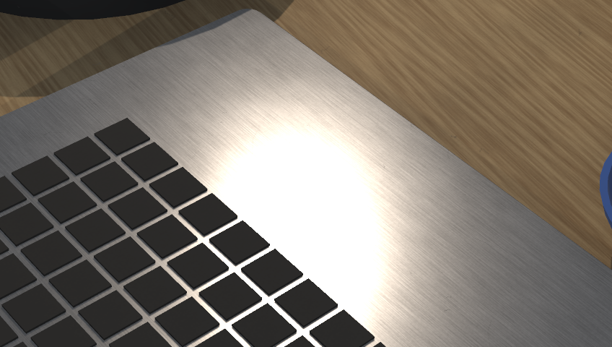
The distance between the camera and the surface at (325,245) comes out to 47.4cm.
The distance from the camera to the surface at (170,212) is 48.4cm.
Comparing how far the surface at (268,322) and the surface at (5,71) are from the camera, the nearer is the surface at (268,322).
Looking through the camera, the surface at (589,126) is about 55.0cm away.
